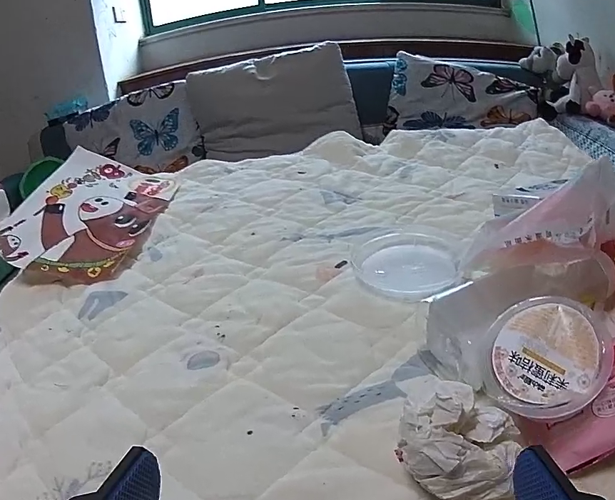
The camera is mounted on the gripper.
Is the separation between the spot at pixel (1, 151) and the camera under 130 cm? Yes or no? No.
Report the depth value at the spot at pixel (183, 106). Maybe 161 cm.
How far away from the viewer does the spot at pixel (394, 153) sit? Its depth is about 62 cm.
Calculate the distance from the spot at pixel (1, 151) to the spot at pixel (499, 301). Approximately 235 cm.
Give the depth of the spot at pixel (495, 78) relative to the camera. The depth is 155 cm.
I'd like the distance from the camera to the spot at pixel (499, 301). I'd estimate 26 cm.
